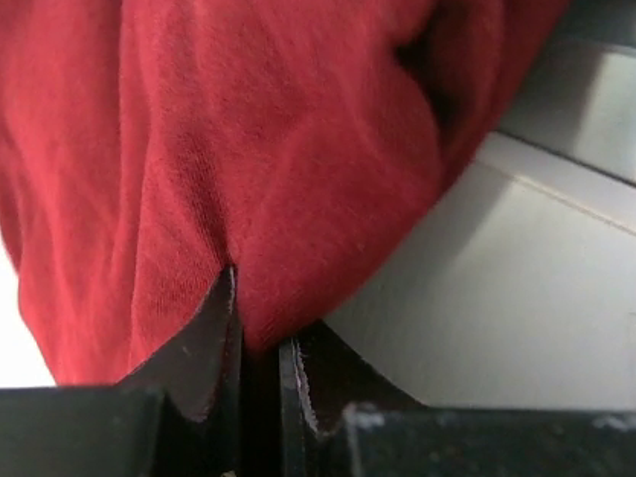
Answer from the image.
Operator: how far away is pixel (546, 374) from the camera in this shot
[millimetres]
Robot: about 111 millimetres
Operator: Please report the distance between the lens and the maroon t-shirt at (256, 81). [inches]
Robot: about 4.2 inches
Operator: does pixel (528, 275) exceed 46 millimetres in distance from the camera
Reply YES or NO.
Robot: YES
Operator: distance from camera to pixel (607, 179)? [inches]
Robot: about 3.8 inches
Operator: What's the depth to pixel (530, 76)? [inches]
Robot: about 4.2 inches
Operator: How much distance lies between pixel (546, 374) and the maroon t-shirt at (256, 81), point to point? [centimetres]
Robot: about 7.3 centimetres
